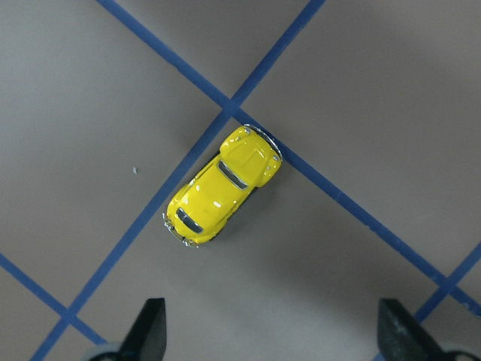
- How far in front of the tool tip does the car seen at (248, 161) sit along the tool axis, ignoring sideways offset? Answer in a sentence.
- Ignoring sideways offset, the car seen at (248, 161) is ahead of the fingertips along the approach axis by 11.7 cm.
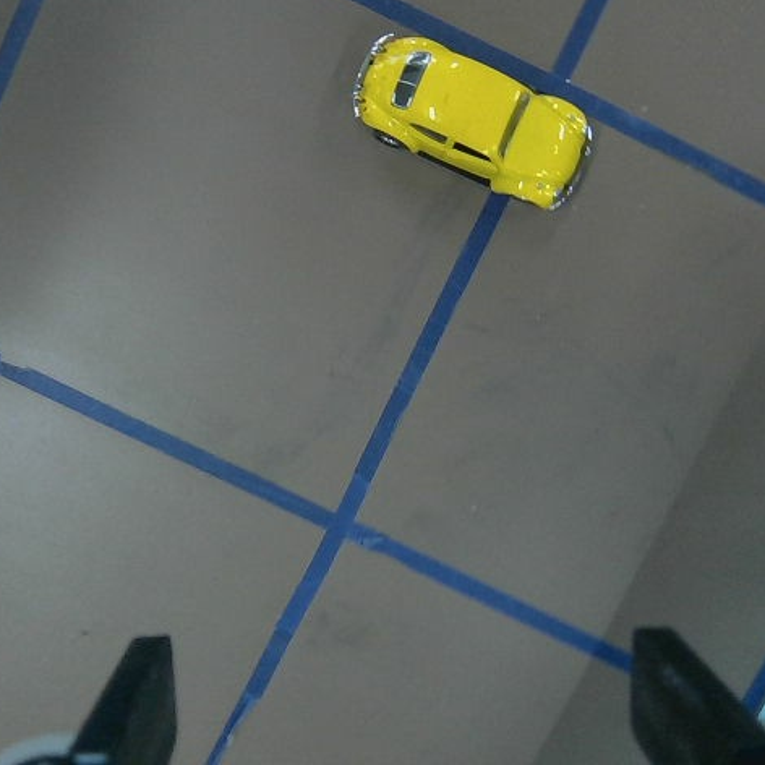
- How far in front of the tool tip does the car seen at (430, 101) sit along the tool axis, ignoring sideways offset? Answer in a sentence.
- Ignoring sideways offset, the car seen at (430, 101) is ahead of the fingertips along the approach axis by 19.0 cm.
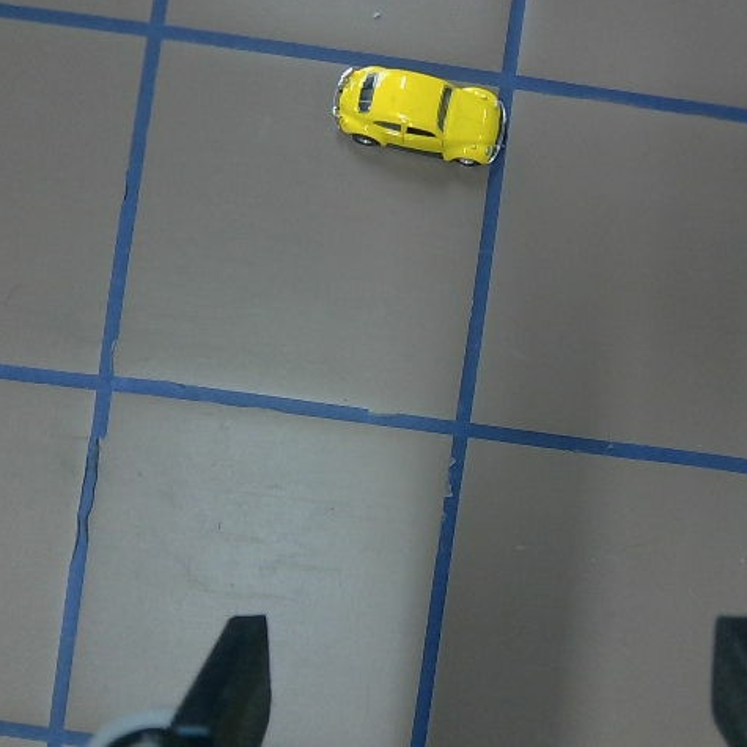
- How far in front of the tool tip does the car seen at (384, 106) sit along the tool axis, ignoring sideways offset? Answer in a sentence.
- Ignoring sideways offset, the car seen at (384, 106) is ahead of the fingertips along the approach axis by 31.9 cm.
